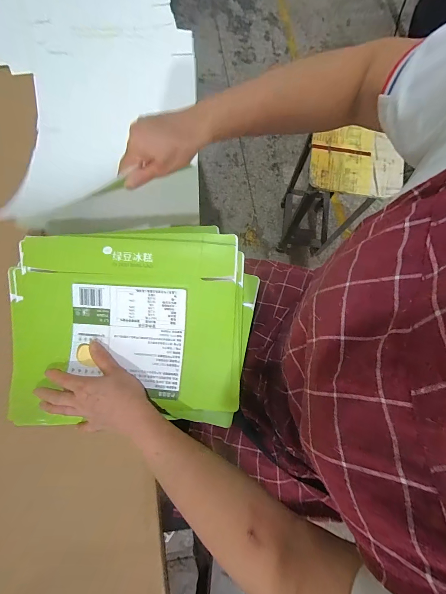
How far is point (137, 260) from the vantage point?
35.2cm

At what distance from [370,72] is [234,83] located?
54.63 inches

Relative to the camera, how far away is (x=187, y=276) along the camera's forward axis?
0.35 m

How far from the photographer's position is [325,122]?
0.32m

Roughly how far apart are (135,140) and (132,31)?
1.354 feet

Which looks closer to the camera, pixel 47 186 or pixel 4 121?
pixel 47 186

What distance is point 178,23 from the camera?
51.39 inches

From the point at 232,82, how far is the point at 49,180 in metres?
1.25

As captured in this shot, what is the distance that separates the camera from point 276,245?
1153 millimetres

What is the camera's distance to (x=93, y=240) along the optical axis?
0.35m

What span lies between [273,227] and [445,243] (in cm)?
107.0

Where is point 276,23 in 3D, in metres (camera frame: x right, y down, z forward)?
(0.284, -1.460, 1.385)

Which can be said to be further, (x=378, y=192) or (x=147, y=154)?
(x=378, y=192)

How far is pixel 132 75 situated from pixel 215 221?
69.9cm

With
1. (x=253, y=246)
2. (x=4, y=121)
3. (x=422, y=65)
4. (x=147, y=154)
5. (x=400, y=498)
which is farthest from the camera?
(x=253, y=246)

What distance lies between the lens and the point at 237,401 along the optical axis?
34.8 cm

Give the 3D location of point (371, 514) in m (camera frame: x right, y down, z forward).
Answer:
(0.080, 0.118, 0.139)

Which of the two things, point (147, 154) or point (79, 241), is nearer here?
point (147, 154)

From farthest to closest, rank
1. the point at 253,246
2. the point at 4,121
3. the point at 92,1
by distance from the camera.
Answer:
the point at 253,246
the point at 4,121
the point at 92,1

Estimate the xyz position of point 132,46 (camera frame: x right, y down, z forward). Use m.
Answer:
(-0.179, -0.497, 0.519)

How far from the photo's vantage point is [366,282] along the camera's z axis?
0.17 metres

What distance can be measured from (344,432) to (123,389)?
10.18 inches

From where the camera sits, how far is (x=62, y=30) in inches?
19.60
